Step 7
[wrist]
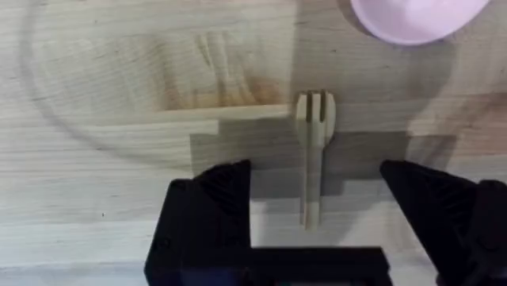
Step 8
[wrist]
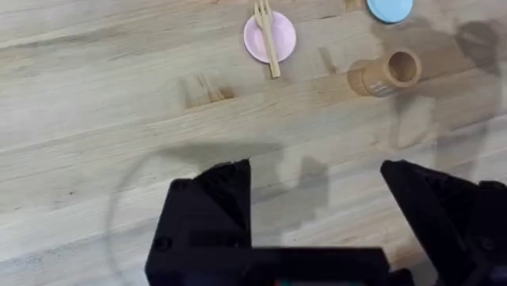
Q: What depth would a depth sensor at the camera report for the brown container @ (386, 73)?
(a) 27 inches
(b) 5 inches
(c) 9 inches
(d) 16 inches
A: d
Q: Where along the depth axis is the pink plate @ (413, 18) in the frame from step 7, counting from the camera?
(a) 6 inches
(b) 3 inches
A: a
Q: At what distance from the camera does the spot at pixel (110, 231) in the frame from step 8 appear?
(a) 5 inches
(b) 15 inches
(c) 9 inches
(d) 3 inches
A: b
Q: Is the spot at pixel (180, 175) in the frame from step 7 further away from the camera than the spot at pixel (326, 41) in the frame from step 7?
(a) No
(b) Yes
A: b
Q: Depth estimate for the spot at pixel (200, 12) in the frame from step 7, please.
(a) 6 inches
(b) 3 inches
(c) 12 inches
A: a
